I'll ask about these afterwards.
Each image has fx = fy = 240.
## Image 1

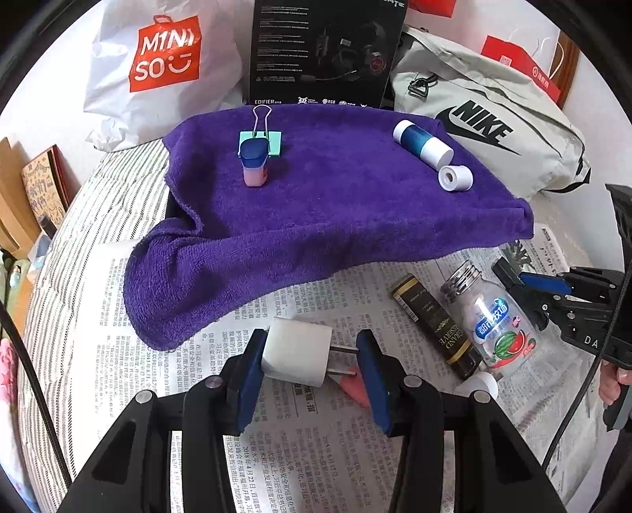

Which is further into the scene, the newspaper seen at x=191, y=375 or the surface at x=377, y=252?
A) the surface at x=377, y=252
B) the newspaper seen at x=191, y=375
A
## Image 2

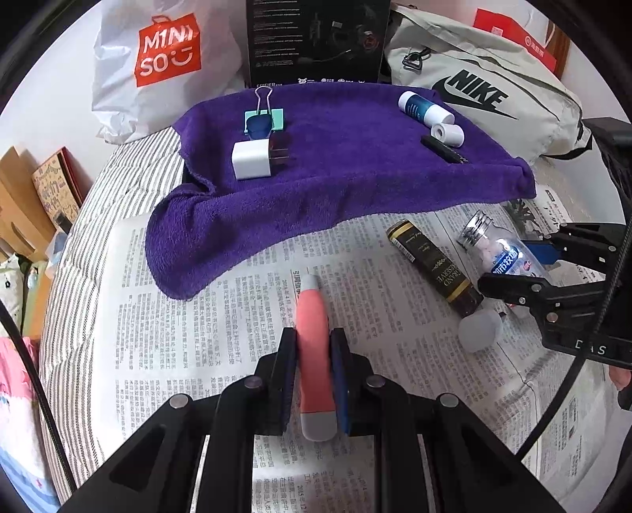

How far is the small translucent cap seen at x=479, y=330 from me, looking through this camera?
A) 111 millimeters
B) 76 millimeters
A
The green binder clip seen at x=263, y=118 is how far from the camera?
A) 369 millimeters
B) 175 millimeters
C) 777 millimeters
B
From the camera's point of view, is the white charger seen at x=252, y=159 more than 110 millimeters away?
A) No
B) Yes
B
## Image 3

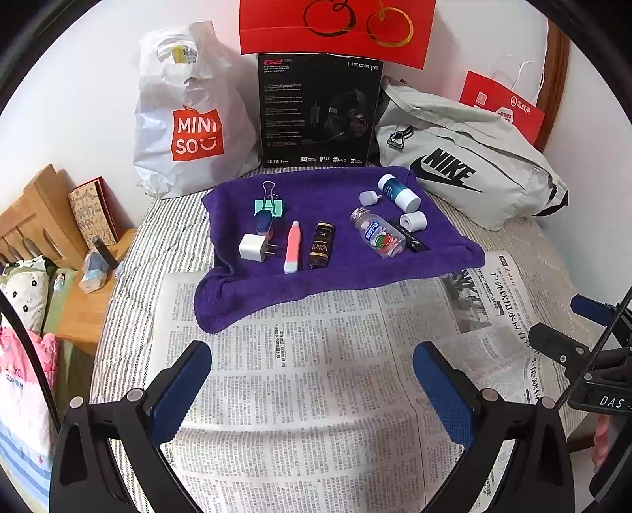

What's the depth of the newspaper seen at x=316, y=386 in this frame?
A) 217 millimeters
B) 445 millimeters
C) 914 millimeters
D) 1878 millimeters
A
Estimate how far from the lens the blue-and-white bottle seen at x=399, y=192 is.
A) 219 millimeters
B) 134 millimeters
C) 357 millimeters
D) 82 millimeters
C
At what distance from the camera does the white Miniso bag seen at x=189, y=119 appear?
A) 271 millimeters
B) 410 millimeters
A
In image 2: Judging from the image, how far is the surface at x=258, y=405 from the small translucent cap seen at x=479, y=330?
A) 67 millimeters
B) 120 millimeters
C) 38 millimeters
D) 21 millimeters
B
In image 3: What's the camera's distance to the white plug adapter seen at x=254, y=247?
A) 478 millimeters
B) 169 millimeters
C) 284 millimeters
C
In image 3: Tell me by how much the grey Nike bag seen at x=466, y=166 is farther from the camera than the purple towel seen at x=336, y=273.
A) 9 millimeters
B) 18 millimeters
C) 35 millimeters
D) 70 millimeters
D
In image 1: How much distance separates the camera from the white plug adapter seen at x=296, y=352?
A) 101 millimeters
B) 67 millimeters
A
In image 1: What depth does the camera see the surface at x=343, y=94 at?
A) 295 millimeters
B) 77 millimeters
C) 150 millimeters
A
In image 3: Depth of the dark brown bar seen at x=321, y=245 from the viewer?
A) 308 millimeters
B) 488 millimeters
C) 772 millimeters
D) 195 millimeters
A
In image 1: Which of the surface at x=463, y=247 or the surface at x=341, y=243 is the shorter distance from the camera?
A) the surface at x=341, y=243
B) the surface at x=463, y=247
A
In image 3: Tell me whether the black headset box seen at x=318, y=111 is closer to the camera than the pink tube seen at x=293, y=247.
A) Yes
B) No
B
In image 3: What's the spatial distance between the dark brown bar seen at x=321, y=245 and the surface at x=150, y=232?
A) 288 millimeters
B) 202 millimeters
A
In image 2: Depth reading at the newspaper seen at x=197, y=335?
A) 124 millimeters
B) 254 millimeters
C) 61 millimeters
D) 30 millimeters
A
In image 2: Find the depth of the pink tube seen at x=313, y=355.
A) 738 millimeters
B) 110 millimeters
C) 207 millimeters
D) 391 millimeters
B
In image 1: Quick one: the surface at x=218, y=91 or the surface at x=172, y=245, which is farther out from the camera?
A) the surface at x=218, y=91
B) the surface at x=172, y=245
A
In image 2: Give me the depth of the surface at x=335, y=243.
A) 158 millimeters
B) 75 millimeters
A
